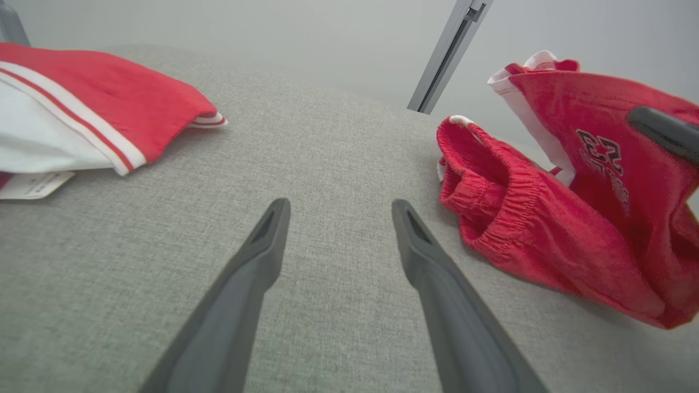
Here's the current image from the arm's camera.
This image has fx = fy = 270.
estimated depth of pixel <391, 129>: 0.302 m
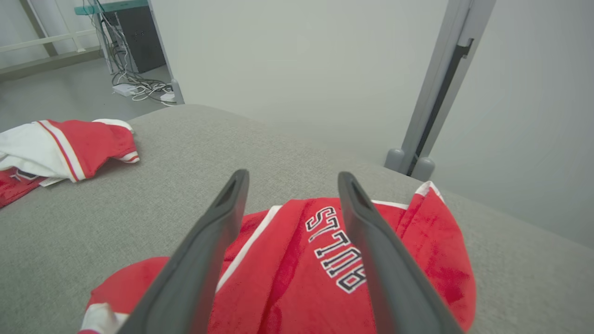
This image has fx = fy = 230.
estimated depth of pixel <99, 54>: 2.091 m
